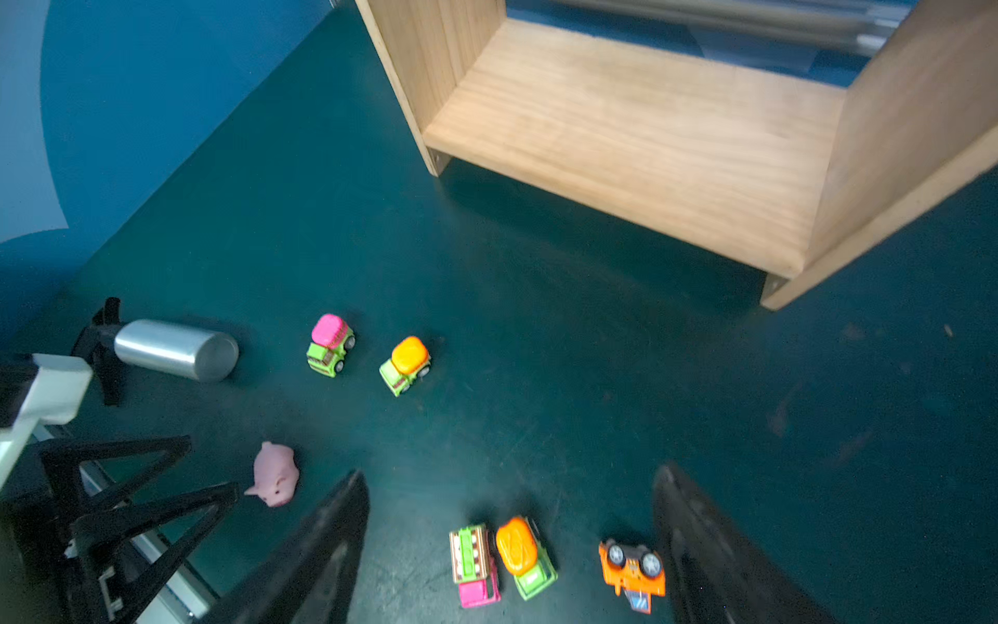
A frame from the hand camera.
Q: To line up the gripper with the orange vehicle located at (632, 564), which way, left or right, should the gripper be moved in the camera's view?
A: Right.
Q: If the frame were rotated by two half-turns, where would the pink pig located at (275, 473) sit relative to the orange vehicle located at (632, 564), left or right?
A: Left.
